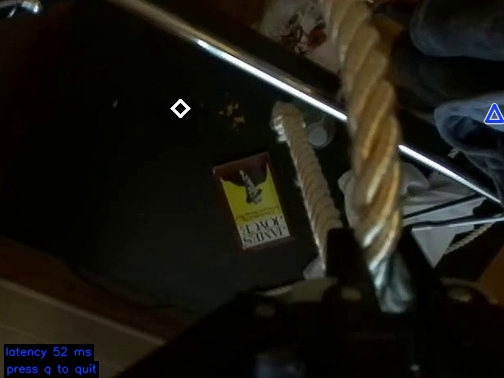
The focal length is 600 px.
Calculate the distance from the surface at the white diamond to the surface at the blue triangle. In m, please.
About 0.689m.
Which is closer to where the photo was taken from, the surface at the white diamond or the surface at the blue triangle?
The surface at the blue triangle.
